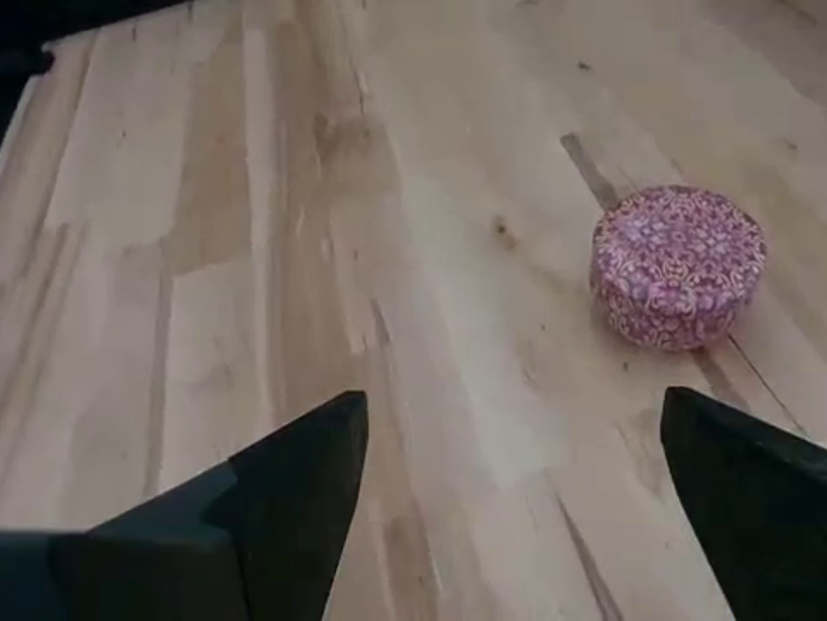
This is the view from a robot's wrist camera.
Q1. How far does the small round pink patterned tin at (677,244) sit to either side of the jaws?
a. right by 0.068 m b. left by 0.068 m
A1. a. right by 0.068 m

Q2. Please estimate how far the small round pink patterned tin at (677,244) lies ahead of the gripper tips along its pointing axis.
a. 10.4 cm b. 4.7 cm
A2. a. 10.4 cm

